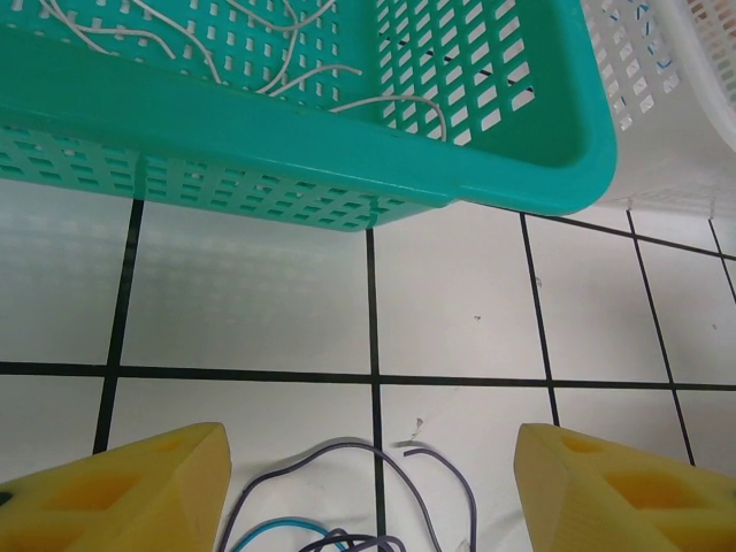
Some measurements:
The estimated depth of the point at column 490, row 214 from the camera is 25.5 centimeters.
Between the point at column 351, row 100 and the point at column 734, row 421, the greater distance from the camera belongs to the point at column 734, row 421.
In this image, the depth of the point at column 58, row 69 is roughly 7.4 centimeters.
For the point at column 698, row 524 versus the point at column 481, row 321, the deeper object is the point at column 481, row 321.
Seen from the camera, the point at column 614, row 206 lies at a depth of 29.3 centimeters.
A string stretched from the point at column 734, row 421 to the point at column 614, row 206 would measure 15.6 centimeters.
